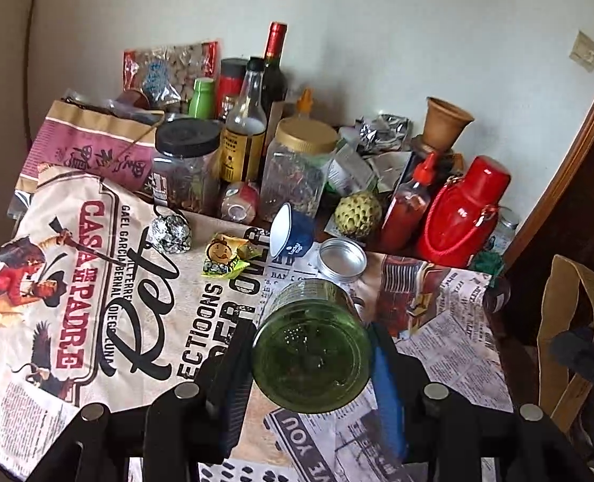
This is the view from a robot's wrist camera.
Question: Can you tell me which is farther away, the point at <315, 393> or the point at <129, 205>?
Answer: point at <129, 205>

Question: What's the as-the-crow-flies distance from the point at <430, 78> to the point at <297, 467> (inches)?
Answer: 28.9

Question: Which has the larger distance to the camera, the point at <404, 324> or the point at <243, 357>?
Answer: point at <404, 324>

Question: From where this photo was taken, how far away is the point at <297, 467> (inches)?
Answer: 10.3

Question: The point at <430, 78> closer than the point at <197, 363>? (yes/no)
Answer: No.

